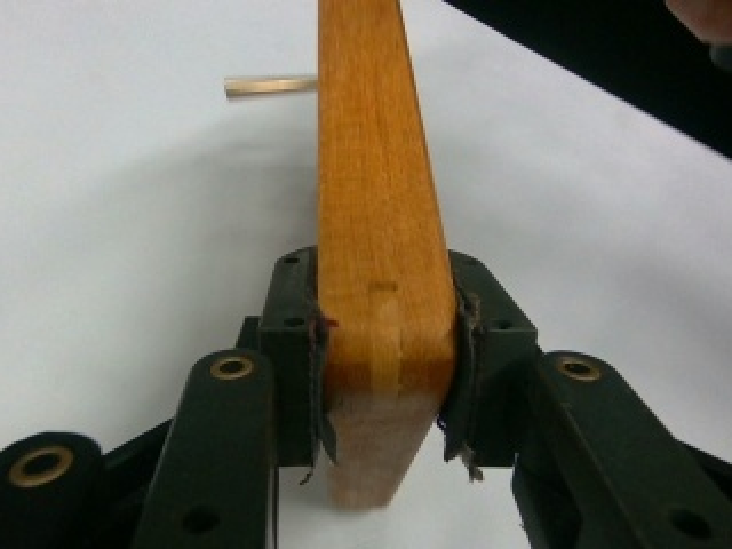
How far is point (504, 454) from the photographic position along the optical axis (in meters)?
0.084

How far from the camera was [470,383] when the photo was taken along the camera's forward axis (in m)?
0.080

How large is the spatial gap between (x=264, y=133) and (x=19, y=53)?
0.148m

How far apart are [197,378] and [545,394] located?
0.160 feet

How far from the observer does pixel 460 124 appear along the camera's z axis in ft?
1.050

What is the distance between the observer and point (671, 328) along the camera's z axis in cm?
25.5

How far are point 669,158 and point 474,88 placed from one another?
140 millimetres

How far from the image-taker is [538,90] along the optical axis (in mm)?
368

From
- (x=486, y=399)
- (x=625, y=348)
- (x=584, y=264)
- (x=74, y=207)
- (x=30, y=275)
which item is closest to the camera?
(x=486, y=399)

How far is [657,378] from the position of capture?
0.234 m

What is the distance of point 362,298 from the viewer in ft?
0.252

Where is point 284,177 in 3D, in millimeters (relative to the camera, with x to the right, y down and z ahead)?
(-43, -51, 257)

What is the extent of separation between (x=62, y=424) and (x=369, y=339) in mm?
140

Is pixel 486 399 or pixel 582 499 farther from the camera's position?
pixel 486 399

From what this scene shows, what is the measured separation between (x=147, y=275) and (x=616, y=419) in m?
0.186

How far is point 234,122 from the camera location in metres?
0.272

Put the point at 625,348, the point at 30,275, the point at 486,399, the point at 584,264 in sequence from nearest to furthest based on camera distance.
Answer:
the point at 486,399 < the point at 30,275 < the point at 625,348 < the point at 584,264

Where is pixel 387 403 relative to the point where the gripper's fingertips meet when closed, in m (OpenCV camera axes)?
(0.002, 0.014, -0.032)

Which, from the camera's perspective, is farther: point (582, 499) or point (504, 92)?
point (504, 92)

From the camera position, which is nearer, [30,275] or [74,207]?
[30,275]

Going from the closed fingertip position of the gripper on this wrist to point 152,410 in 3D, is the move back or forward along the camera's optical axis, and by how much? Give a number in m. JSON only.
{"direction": "forward", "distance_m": 0.057}

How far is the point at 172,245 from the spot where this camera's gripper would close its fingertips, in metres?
0.135

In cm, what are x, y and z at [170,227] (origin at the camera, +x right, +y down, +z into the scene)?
(-8.9, -2.1, 22.0)

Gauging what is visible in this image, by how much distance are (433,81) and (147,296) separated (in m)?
0.245

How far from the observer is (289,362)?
0.076m

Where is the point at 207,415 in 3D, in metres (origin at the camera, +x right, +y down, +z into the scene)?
(-0.020, 0.018, 0.062)

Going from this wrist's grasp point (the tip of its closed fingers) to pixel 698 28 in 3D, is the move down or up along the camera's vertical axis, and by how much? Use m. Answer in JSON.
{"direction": "up", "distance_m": 0.085}
